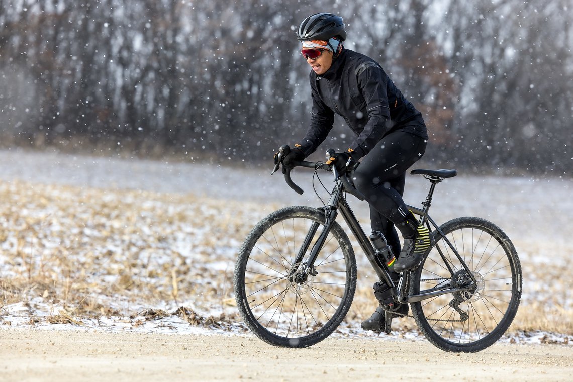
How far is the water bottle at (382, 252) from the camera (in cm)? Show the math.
Edge pixels: (372, 231), (393, 271)
Real span ≈ 30.7 cm
Apparent span = sqrt((393 - 372)^2 + (271 - 231)^2) = 45 px
Focal length ≈ 1140 px
Depth = focal length * real span / apparent span = 1140 * 30.7 / 45 = 777.7 cm
